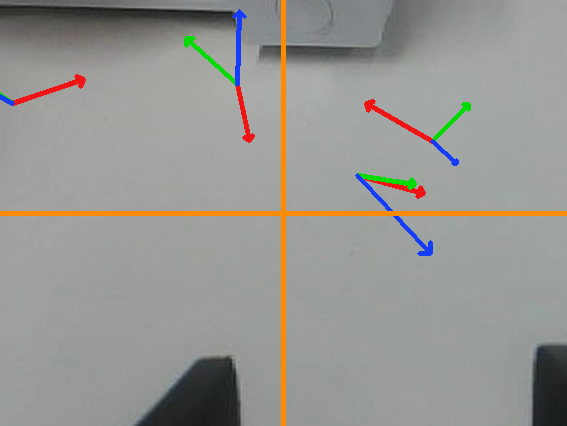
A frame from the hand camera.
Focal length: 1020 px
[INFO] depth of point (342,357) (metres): 0.358
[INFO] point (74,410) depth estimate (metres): 0.359
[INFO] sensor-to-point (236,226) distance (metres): 0.399
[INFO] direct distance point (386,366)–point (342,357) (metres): 0.016
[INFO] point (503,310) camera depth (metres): 0.367
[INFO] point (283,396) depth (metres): 0.351
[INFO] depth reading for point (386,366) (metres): 0.354
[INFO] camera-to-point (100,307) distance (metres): 0.383
